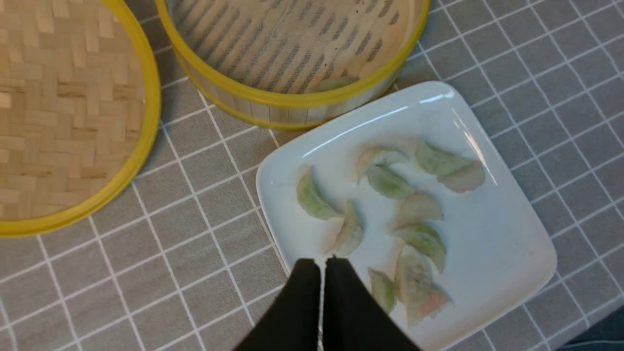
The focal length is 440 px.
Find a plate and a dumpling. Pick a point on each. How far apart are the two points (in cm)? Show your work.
Plate: pixel (501, 256), depth ~ 42.6 cm
Dumpling: pixel (313, 203), depth ~ 40.7 cm
Offset in the image plane ~ 18.9 cm
Depth offset = 42.6 - 40.7 = 1.9 cm
Total distance = sqrt(offset in the image plane**2 + depth offset**2) = sqrt(18.9**2 + 1.9**2) = 19.0 cm
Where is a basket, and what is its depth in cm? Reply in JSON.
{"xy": [256, 64], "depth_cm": 43.4}
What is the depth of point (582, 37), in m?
0.50
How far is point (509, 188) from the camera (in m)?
0.43
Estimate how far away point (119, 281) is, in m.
0.40
